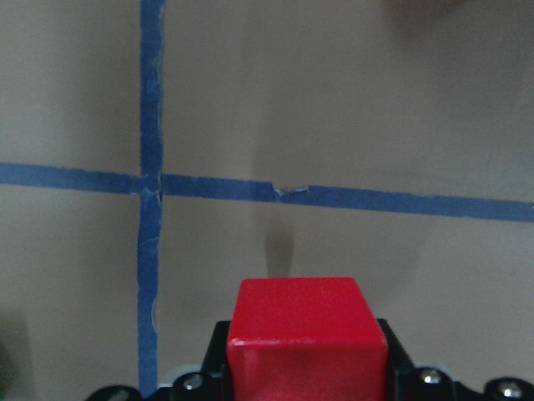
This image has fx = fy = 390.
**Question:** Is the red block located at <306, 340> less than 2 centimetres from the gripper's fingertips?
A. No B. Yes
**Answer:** A

